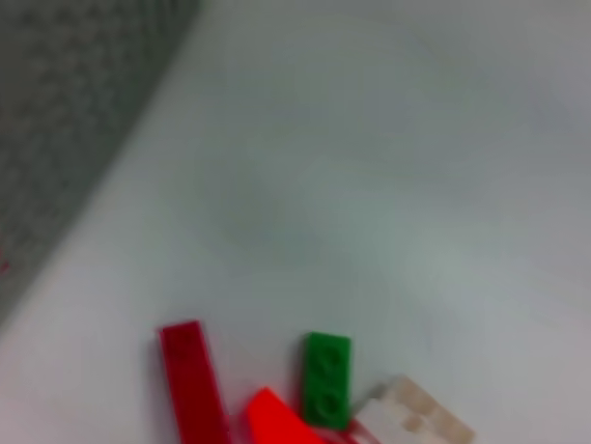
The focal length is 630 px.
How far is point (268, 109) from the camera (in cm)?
24.5
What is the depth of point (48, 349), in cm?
21.4
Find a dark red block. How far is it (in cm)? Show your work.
Position in the image: (194, 410)
Endpoints: (172, 404), (219, 394)
Apparent size = √((219 - 172)² + (404 - 394)²) = 48 px
Physical size ≈ 1.5 cm
Depth = focal length × physical size / apparent size = 630 × 1.5 / 48 = 19.7 cm
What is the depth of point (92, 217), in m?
0.225
